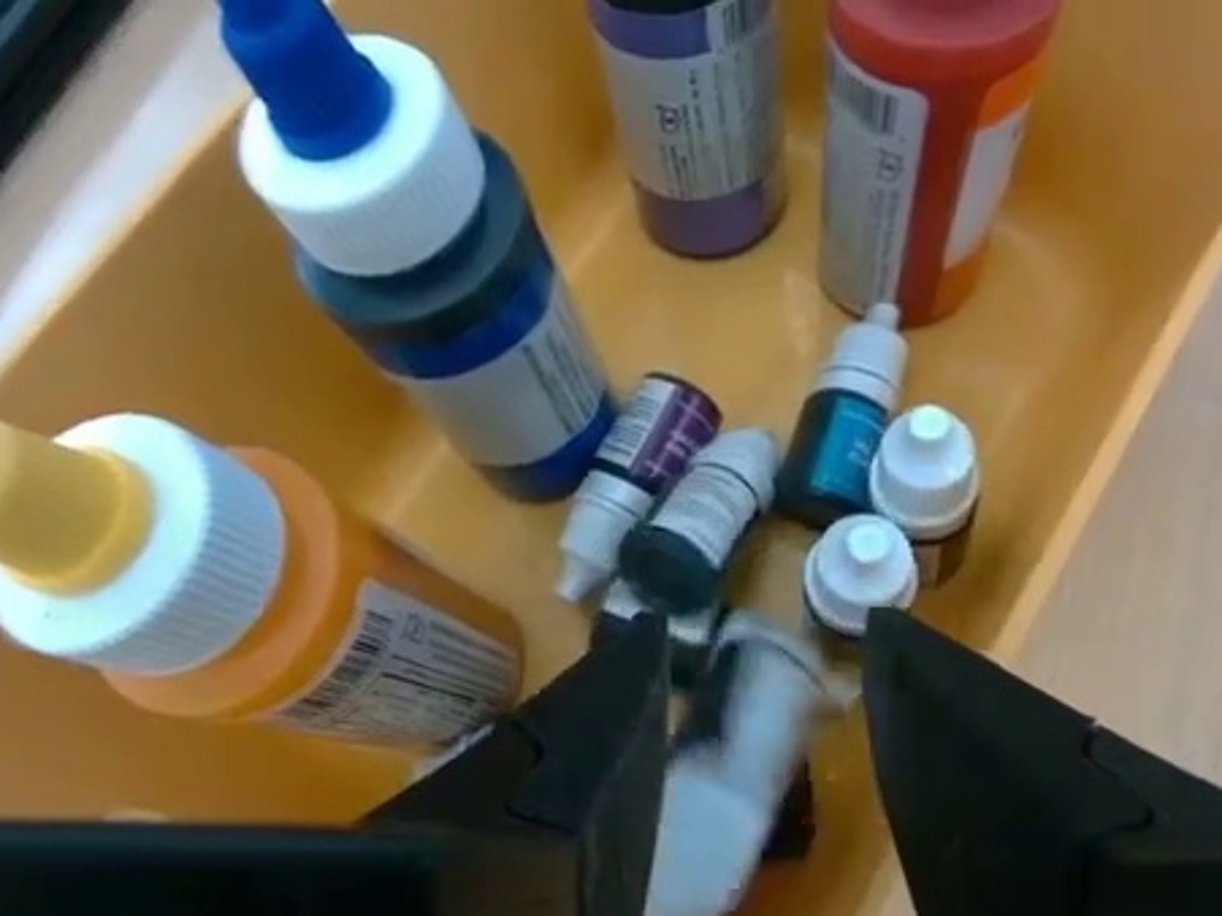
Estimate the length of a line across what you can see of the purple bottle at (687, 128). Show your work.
True span ≈ 3.2 cm
Opposite edges: (619, 130), (778, 127)
Span in the image = √((778 - 619)² + (130 - 127)²) = 159 px
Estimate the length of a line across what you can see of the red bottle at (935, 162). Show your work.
True span ≈ 3.2 cm
Opposite edges: (825, 158), (1012, 165)
Span in the image = √((1012 - 825)² + (165 - 158)²) = 187 px
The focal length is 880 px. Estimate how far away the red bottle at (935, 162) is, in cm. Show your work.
Distance from the camera = focal length × true span / span in the image = 880 × 3.2 / 187 = 15.1 cm
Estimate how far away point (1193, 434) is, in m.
0.177
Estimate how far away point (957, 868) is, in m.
0.078
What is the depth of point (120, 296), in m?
0.130
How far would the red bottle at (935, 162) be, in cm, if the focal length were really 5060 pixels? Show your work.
Distance from the camera = focal length × true span / span in the image = 5060 × 3.2 / 187 = 86.6 cm
